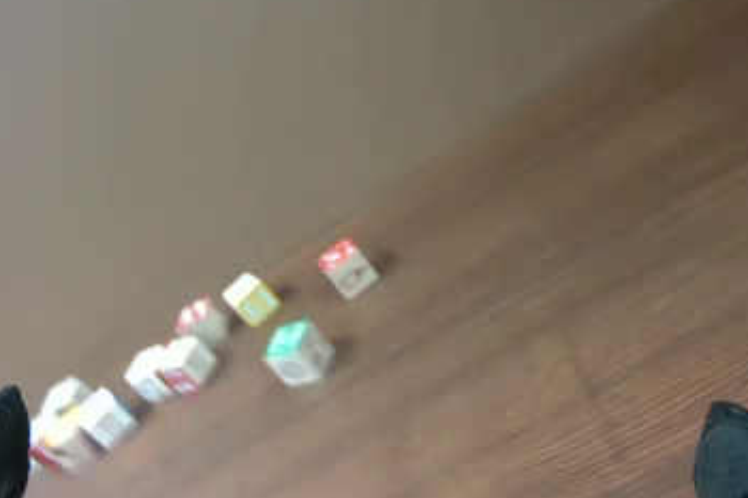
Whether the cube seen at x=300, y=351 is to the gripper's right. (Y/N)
N.
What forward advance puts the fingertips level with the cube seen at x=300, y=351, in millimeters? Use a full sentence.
The forward offset of the cube seen at x=300, y=351 from the gripper's fingertips along the gripper's axis is 291 millimeters.
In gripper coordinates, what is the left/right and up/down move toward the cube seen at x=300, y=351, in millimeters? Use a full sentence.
Aligning the claw with the cube seen at x=300, y=351 in the gripper's own frame takes 43 millimeters to the left and 217 millimeters down.
